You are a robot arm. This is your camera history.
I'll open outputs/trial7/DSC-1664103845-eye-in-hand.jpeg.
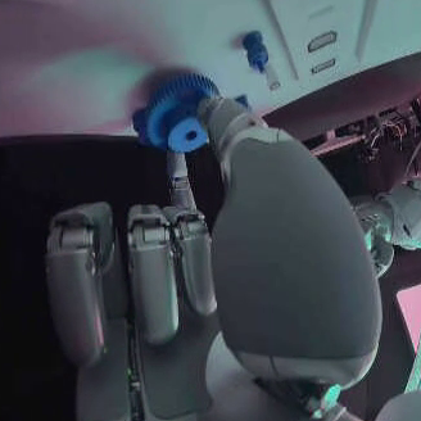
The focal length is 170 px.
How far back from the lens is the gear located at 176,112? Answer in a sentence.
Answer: That's 0.117 m.
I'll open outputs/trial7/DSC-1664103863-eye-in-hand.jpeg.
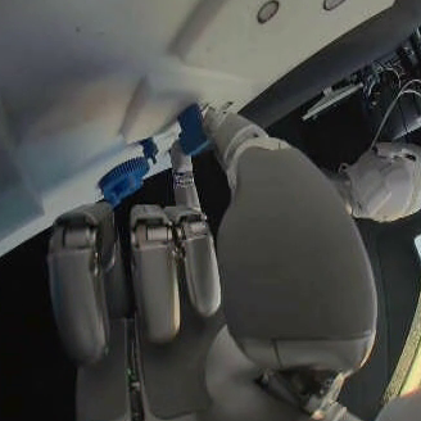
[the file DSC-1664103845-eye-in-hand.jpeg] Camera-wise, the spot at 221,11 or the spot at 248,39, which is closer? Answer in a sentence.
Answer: That's the spot at 221,11.
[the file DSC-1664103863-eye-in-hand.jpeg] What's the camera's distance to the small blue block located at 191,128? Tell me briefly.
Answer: Estimated at 0.115 m.
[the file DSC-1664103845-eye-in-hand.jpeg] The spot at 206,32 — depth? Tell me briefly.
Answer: Close to 0.076 m.
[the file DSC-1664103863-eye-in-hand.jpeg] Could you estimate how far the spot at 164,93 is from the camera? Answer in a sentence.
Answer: It's roughly 0.087 m from the lens.
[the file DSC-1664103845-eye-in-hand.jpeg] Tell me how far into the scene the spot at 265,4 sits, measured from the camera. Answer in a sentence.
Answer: It's roughly 0.061 m from the lens.
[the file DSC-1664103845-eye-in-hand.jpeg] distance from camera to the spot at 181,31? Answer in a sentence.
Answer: The spot at 181,31 sits about 0.071 m away.
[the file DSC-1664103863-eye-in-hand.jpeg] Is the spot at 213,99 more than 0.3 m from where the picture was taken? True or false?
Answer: False.
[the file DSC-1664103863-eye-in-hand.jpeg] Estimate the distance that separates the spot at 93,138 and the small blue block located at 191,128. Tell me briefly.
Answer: Close to 0.067 m.
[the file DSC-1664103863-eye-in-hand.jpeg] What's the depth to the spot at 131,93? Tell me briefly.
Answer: Estimated at 0.078 m.
